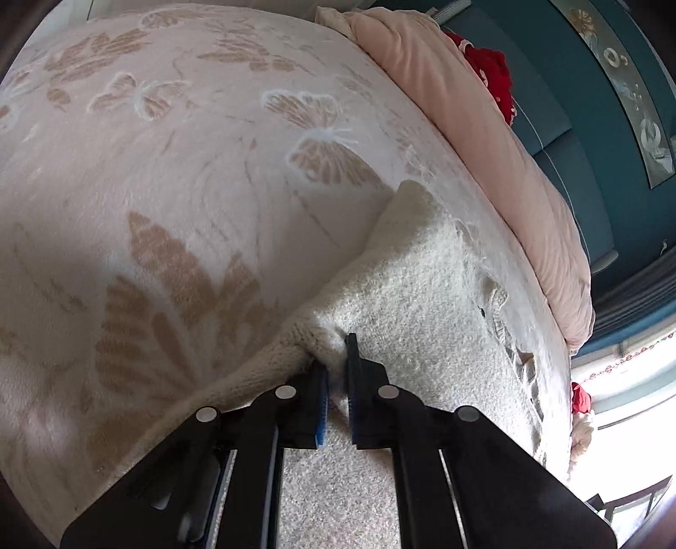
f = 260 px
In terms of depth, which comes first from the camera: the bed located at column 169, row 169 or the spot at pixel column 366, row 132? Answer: The bed located at column 169, row 169.
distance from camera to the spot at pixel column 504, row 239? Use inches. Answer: 19.7 in.
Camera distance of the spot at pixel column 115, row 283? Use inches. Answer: 2.9 in.
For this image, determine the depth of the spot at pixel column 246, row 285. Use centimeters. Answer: 11.4 cm.
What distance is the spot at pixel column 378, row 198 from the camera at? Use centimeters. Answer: 20.9 cm.
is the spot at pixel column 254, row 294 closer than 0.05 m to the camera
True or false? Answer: False.
